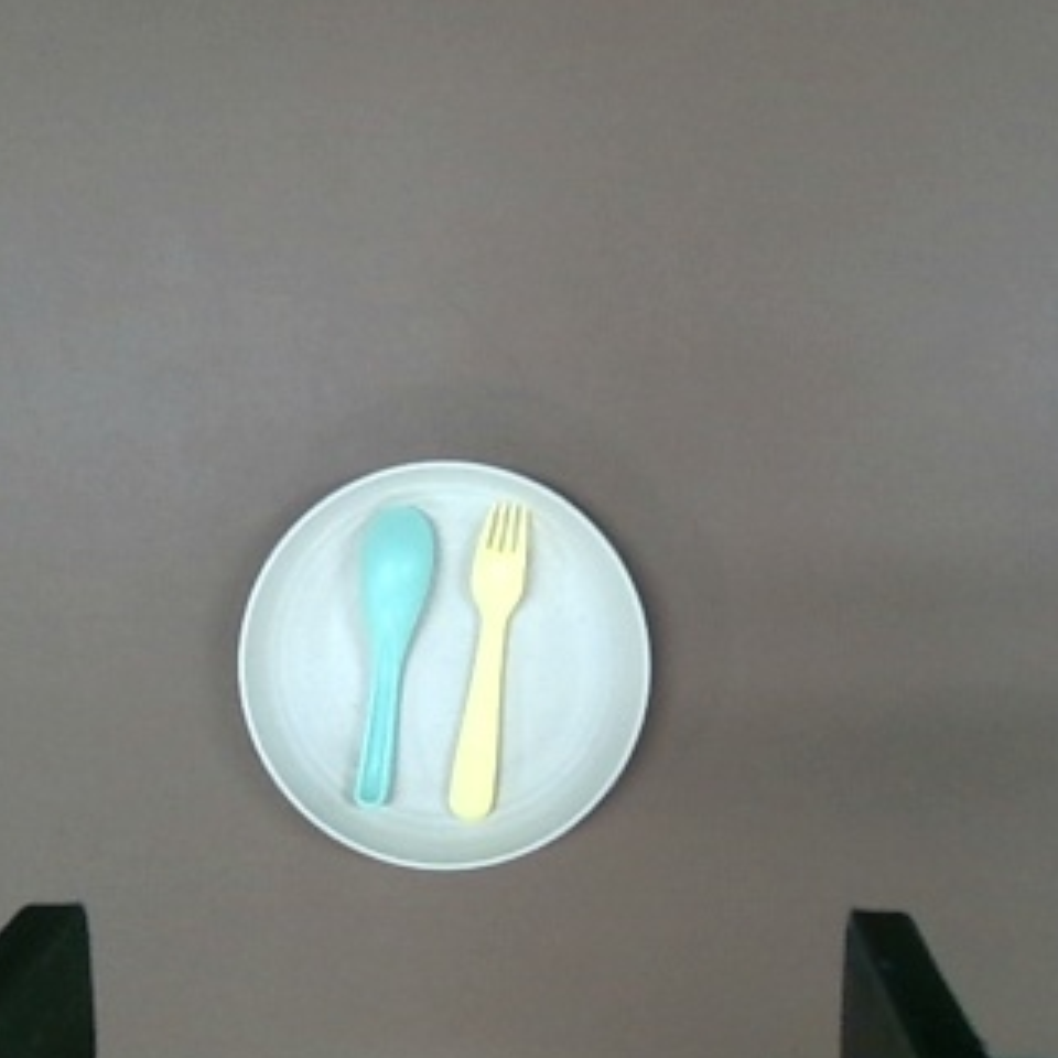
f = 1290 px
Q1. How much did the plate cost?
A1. Can't tell from the photo.

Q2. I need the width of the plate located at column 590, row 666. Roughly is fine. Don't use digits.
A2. Two hundred three millimetres.

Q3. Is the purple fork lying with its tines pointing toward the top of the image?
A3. The fork's tines do point toward the top, but it is yellow, not purple.

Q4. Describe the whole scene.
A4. A round, pale plate sits on a plain grayish-brown surface, with a light teal spoon and a pale yellow fork lying side by side on it. The dark tips of a gripper show at the bottom left and bottom right corners. The rest of the surface is empty.

